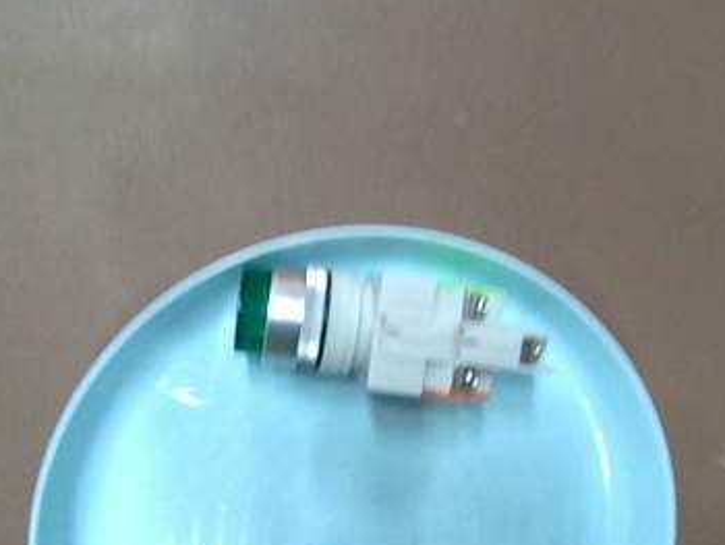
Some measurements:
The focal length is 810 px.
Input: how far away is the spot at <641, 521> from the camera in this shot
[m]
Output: around 0.238m
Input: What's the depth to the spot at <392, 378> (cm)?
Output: around 20.2cm
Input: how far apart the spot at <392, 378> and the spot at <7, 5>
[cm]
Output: around 14.1cm
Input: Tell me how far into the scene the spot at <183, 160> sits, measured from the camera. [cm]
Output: around 22.9cm
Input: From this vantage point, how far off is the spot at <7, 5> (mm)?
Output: around 222mm
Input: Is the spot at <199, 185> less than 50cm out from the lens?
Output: yes
